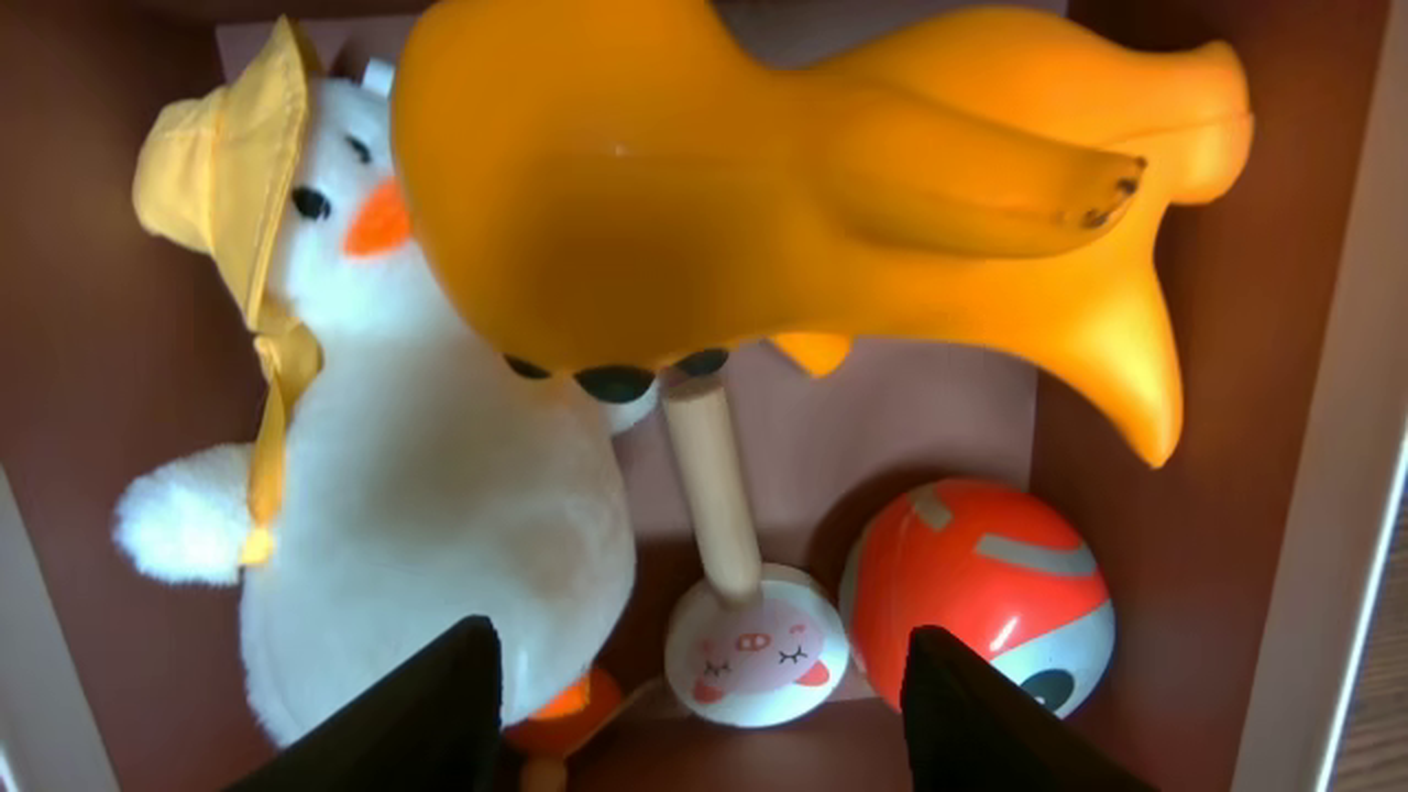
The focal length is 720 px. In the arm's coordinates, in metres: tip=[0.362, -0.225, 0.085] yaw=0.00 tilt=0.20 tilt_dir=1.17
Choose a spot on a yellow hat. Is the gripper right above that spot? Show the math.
Yellow hat: pixel (229, 170)
Where the gripper would land: (676, 444)
Error right in the picture ≈ -0.074 m
Error up in the picture ≈ 0.063 m
Picture right, in the arm's axes = (cos(yaw), sin(yaw)) = (cos(0.00), sin(0.00)) = (1.000, 0.000)
Picture up, in the arm's axes = (-sin(yaw), cos(yaw)) = (0.000, 1.000)
Move = error right * picture right + error up * picture up = -0.074 * (1.000, 0.000) + 0.063 * (0.000, 1.000) = (-0.074, 0.063) m
Target = tip + move = (0.362, -0.225) + (-0.074, 0.063) = (0.288, -0.162) m
Distance to move = sqrt((-0.074)^2 + 0.063^2) = 0.097 m
Lined up (within 0.02 m)? 0.097 >= 0.02, so no
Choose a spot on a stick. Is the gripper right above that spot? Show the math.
Stick: pixel (713, 489)
Where the gripper would land: (676, 444)
Error right in the picture ≈ 0.009 m
Error up in the picture ≈ -0.011 m
Picture right, in the arm's axes = (cos(yaw), sin(yaw)) = (cos(0.00), sin(0.00)) = (1.000, 0.000)
Picture up, in the arm's axes = (-sin(yaw), cos(yaw)) = (0.000, 1.000)
Move = error right * picture right + error up * picture up = 0.009 * (1.000, 0.000) + (-0.011) * (0.000, 1.000) = (0.009, -0.011) m
Target = tip + move = (0.362, -0.225) + (0.009, -0.011) = (0.371, -0.236) m
Distance to move = sqrt(0.009^2 + (-0.011)^2) = 0.014 m
Lined up (within 0.02 m)? 0.014 < 0.02, so yes
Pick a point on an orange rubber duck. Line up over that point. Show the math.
Orange rubber duck: pixel (727, 179)
Where the gripper would land: (676, 444)
Error right in the picture ≈ 0.005 m
Error up in the picture ≈ 0.061 m
Picture right, in the arm's axes = (cos(yaw), sin(yaw)) = (cos(0.00), sin(0.00)) = (1.000, 0.000)
Picture up, in the arm's axes = (-sin(yaw), cos(yaw)) = (0.000, 1.000)
Move = error right * picture right + error up * picture up = 0.005 * (1.000, 0.000) + 0.061 * (0.000, 1.000) = (0.005, 0.061) m
Target = tip + move = (0.362, -0.225) + (0.005, 0.061) = (0.367, -0.164) m
Distance to move = sqrt(0.005^2 + 0.061^2) = 0.061 m
Lined up already (within 0.02 m)? 0.061 >= 0.02, so no
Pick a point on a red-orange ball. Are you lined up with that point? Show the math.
Red-orange ball: pixel (982, 584)
Where the gripper would land: (676, 444)
Error right in the picture ≈ 0.061 m
Error up in the picture ≈ -0.017 m
Picture right, in the arm's axes = (cos(yaw), sin(yaw)) = (cos(0.00), sin(0.00)) = (1.000, 0.000)
Picture up, in the arm's axes = (-sin(yaw), cos(yaw)) = (0.000, 1.000)
Move = error right * picture right + error up * picture up = 0.061 * (1.000, 0.000) + (-0.017) * (0.000, 1.000) = (0.061, -0.017) m
Target = tip + move = (0.362, -0.225) + (0.061, -0.017) = (0.423, -0.242) m
Distance to move = sqrt(0.061^2 + (-0.017)^2) = 0.063 m
Lined up (within 0.02 m)? 0.063 >= 0.02, so no
